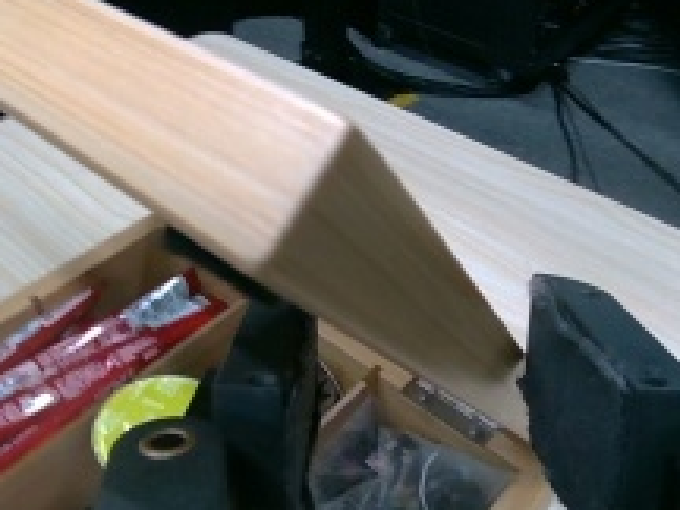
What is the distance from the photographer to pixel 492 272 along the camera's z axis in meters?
0.423

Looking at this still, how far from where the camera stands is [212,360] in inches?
11.81

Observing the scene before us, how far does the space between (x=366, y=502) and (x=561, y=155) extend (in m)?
1.513

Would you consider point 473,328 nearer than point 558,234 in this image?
Yes

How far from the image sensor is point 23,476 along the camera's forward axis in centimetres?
24.6

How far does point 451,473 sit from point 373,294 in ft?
0.660

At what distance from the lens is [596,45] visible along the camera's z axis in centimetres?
198.1

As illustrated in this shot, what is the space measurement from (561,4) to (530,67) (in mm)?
206

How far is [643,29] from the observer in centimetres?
203.9

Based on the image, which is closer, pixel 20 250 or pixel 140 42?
pixel 140 42

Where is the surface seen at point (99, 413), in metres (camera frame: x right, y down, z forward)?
(-0.089, 0.059, 0.254)

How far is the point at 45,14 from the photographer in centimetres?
6.4

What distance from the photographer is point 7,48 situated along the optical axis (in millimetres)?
64

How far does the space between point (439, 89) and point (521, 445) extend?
162.8cm

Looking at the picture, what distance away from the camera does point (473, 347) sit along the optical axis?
0.290 ft

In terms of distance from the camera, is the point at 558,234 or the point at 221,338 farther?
the point at 558,234

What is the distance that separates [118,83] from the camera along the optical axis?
0.189ft

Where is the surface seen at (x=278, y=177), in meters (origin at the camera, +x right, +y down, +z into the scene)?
(-0.004, -0.005, 0.050)

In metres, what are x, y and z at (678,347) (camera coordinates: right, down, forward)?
(0.191, 0.053, 0.376)

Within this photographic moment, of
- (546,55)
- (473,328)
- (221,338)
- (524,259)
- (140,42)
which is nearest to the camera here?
(140,42)

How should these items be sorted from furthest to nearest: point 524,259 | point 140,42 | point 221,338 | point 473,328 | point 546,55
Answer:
point 546,55 → point 524,259 → point 221,338 → point 473,328 → point 140,42

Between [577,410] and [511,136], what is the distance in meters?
1.674

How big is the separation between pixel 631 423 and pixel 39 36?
6.8 cm
